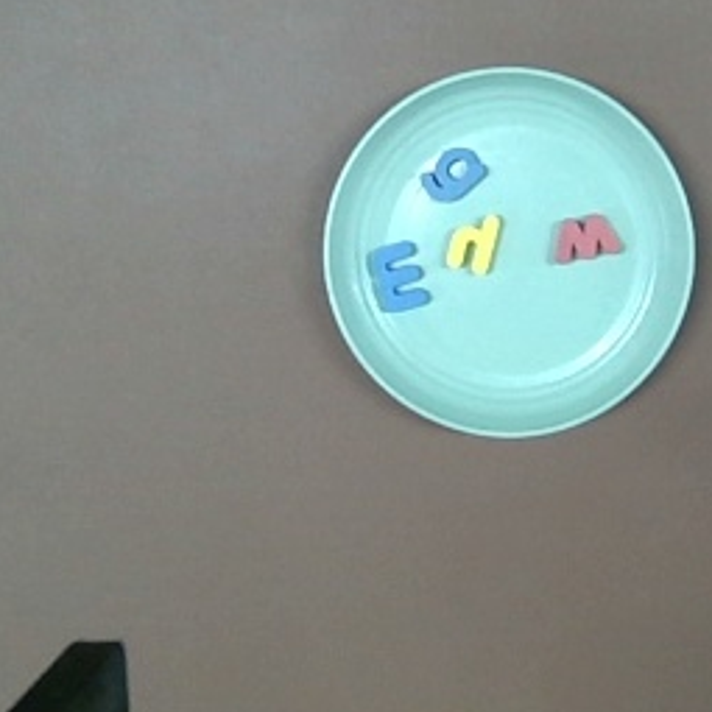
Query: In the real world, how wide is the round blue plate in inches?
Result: Looks like 7.9 inches.
